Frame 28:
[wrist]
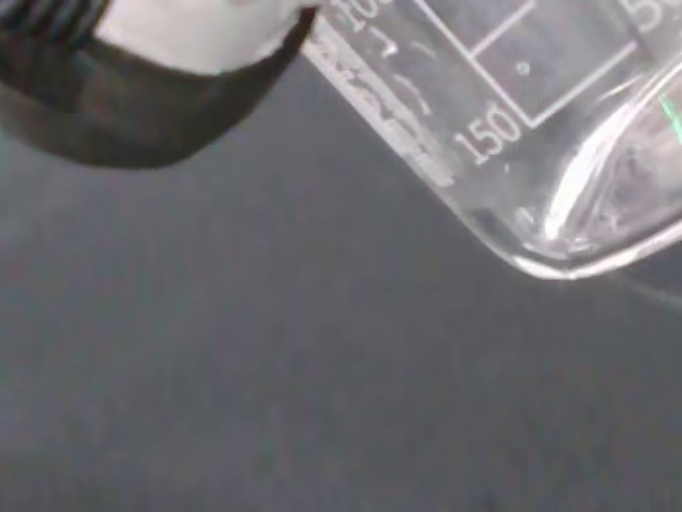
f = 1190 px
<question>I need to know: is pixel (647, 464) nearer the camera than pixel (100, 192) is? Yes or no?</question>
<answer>Yes</answer>
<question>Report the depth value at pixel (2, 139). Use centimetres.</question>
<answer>47.1cm</answer>
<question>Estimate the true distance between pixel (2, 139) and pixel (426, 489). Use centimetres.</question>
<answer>26.3cm</answer>
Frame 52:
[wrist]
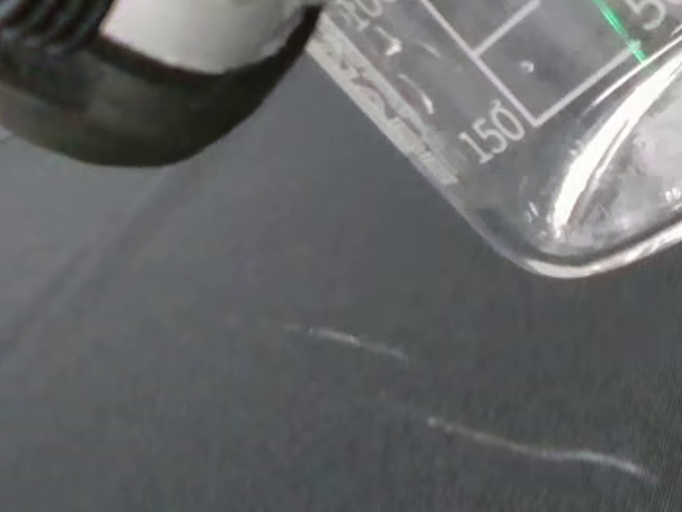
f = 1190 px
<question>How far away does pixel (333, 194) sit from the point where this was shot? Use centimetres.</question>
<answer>36.1cm</answer>
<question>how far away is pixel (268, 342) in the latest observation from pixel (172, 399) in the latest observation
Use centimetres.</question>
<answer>3.1cm</answer>
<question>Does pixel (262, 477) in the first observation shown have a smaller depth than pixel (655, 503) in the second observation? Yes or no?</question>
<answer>No</answer>
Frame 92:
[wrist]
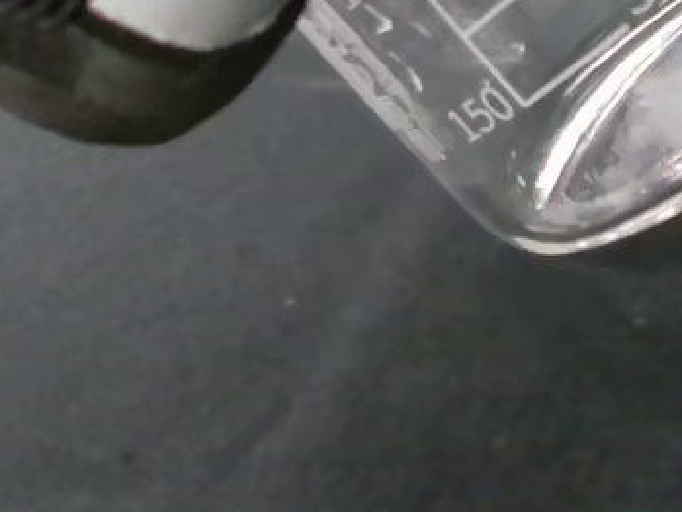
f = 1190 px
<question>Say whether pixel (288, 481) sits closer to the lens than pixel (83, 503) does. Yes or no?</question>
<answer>Yes</answer>
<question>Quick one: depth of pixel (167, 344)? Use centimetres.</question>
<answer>18.9cm</answer>
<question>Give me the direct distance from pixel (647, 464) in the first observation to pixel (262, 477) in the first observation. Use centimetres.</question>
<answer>9.4cm</answer>
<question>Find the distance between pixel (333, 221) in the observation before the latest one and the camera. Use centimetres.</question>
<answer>34.7cm</answer>
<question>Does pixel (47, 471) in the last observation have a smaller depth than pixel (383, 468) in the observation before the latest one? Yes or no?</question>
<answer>Yes</answer>
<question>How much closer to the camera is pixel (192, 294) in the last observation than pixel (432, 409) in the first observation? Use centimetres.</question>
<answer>10.3cm</answer>
